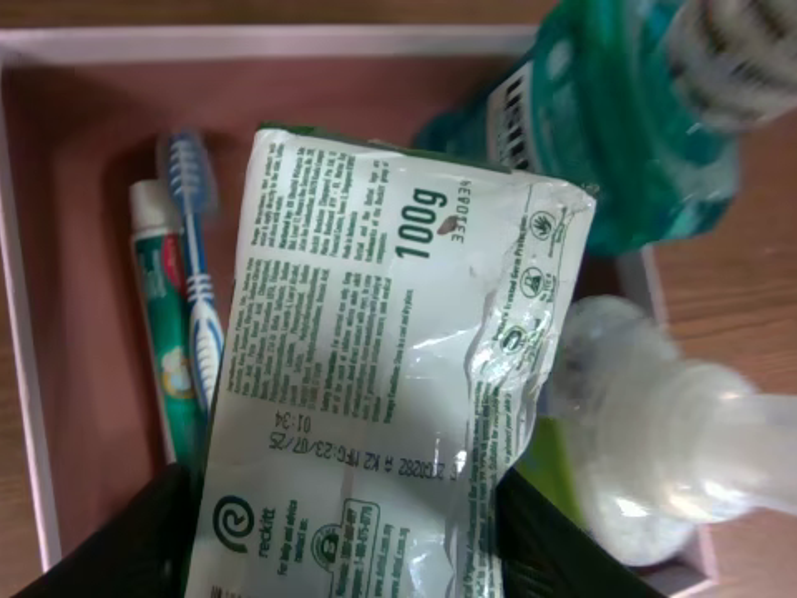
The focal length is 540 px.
planar TCP move to the blue-and-white toothbrush = Left by 5.9 cm, up by 2.8 cm.
the white-and-green packet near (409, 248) forward offset from fingertips along the approach axis = 0.7 cm.
approach-axis distance from fingertips to the blue-and-white toothbrush = 13.6 cm.
sideways move to the white-and-green packet = Right by 1.1 cm.
